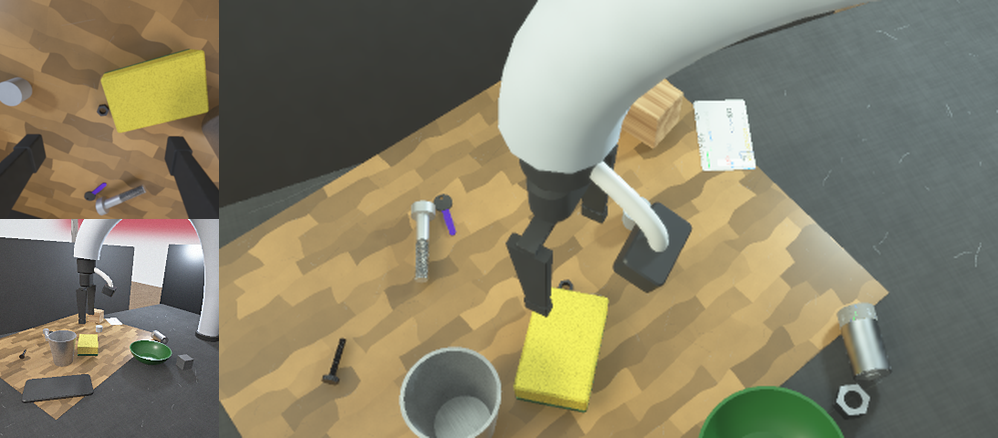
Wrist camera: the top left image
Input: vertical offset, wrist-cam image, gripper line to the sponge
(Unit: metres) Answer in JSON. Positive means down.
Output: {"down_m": -0.024}
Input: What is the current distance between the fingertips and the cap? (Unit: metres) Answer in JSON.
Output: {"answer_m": 0.121}
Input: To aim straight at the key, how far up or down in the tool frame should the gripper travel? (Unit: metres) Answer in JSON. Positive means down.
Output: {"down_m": 0.151}
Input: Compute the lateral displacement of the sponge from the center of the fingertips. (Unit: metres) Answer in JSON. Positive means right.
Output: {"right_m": 0.046}
